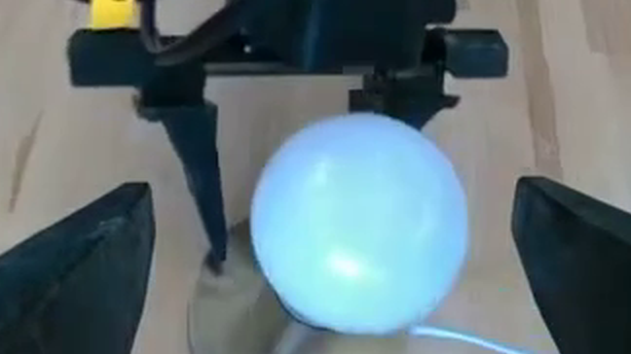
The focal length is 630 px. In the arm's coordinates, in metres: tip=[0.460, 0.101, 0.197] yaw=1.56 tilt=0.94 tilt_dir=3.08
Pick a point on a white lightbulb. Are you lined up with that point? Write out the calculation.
White lightbulb: pixel (361, 199)
Going straight down, the gripper lands at: (315, 302)
Offset right in the image ≈ 0.011 m
Offset up in the image ≈ 0.021 m
Image right, in the arm's axes = (cos(yaw), sin(yaw)) = (cos(1.56), sin(1.56)) = (0.011, 1.000)
Image up, in the arm's axes = (-sin(yaw), cos(yaw)) = (-1.000, 0.011)
Move = offset right × image right + offset up × image up = 0.011 × (0.011, 1.000) + 0.021 × (-1.000, 0.011) = (-0.021, 0.011) m
Goal = tip + move = (0.460, 0.101) + (-0.021, 0.011) = (0.439, 0.112) m
Distance to move = √((-0.021)² + 0.011²) = 0.024 m
Lined up (within 0.02 m)? 0.024 ≥ 0.02, so no
